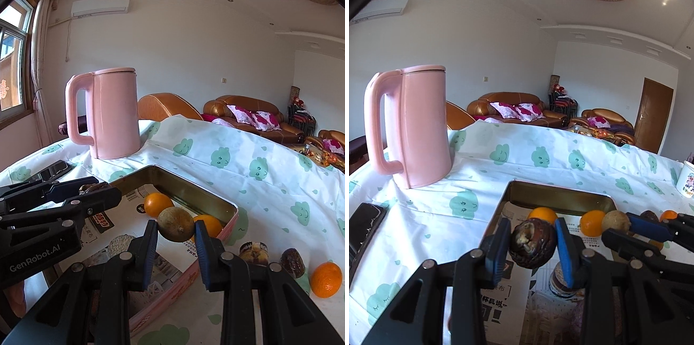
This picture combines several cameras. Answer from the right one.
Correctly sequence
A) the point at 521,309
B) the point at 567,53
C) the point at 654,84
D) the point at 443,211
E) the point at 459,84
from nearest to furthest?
the point at 521,309 < the point at 443,211 < the point at 459,84 < the point at 654,84 < the point at 567,53

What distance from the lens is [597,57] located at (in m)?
3.233

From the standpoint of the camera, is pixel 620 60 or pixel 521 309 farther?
pixel 620 60

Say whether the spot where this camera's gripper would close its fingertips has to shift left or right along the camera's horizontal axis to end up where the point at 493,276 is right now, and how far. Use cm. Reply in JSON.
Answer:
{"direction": "left", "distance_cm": 2.3}

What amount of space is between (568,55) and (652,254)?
5143 millimetres

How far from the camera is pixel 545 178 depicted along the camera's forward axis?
12.82 inches

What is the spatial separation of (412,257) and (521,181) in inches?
6.79

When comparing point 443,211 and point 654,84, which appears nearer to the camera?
point 443,211

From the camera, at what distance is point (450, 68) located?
1.906 meters

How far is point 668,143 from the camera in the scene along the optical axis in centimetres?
275.5

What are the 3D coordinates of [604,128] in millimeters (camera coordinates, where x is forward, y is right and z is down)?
(3082, 1765, -978)

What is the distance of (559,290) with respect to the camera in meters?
0.116

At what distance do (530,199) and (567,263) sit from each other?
167 mm

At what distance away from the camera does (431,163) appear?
0.266 metres

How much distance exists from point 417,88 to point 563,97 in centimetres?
421.2

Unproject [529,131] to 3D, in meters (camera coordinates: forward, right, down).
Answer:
(0.417, 0.020, -0.108)

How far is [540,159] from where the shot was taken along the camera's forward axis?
15.21 inches

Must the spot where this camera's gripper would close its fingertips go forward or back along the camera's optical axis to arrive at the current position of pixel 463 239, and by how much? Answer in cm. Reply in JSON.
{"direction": "forward", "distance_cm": 4.7}

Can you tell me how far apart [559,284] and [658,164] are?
1.715ft

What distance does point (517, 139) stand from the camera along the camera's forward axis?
396 millimetres

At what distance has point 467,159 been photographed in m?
0.340

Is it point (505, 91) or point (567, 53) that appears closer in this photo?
point (505, 91)

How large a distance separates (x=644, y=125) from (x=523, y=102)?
3111mm

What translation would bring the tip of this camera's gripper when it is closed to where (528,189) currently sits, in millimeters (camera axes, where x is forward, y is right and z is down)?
(98, 2, -19)

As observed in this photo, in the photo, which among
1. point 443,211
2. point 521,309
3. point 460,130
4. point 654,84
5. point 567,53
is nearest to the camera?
point 521,309

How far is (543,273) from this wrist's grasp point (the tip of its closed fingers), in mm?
68

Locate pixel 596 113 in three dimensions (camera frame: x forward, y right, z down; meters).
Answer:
(3.520, 1.835, -1.483)
